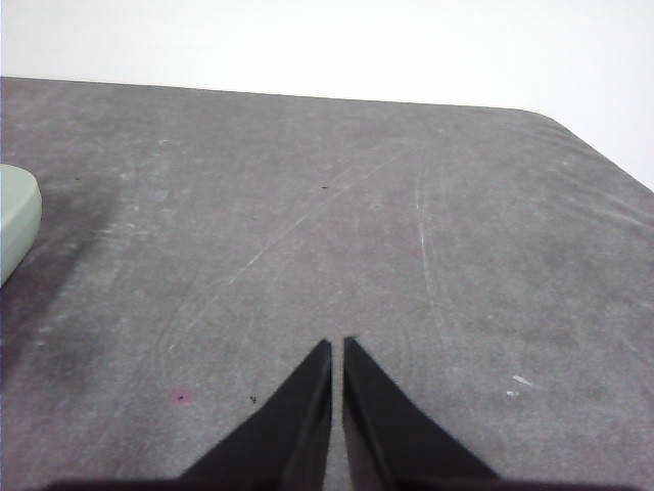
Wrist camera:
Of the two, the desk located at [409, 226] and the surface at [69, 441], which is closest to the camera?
The surface at [69, 441]

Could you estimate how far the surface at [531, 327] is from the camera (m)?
0.314 m

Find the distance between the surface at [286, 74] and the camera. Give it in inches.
26.2 in

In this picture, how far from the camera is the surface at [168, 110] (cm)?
58.3 cm

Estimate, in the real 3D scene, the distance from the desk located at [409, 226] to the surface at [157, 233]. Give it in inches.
8.2 in

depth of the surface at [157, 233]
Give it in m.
0.360 m

